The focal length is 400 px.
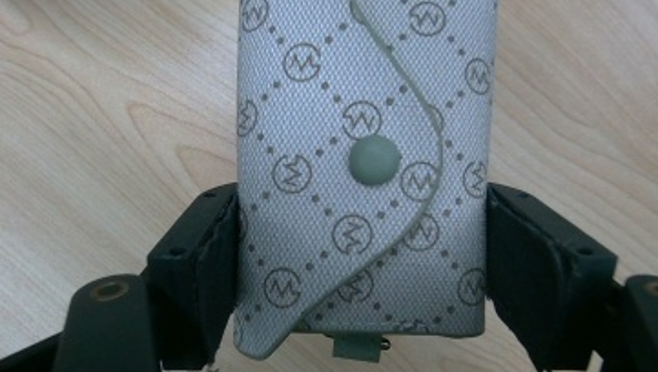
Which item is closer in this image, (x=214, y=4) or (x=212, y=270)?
(x=212, y=270)

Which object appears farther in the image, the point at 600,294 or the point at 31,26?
the point at 31,26

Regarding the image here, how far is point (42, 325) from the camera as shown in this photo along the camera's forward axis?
0.162m

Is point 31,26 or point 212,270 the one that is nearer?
point 212,270

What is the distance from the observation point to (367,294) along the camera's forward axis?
0.283ft

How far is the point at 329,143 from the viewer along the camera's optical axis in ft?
0.275

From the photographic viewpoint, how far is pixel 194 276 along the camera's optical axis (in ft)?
0.219

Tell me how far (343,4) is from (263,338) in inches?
2.90

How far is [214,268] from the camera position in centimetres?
7.5

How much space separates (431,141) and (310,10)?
3.8 cm

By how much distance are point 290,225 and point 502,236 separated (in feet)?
0.148

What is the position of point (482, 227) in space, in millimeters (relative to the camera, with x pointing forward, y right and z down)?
(89, 34, 9)

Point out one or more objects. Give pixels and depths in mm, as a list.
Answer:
- pouch (365, 137): 84 mm
- round grey snap (374, 161): 82 mm

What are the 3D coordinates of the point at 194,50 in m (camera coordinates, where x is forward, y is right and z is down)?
(0.174, -0.059, -0.060)

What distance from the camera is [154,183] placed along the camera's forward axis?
169 mm

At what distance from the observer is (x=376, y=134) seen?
3.29 inches

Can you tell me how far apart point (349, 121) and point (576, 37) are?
167mm

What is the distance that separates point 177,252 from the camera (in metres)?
0.069
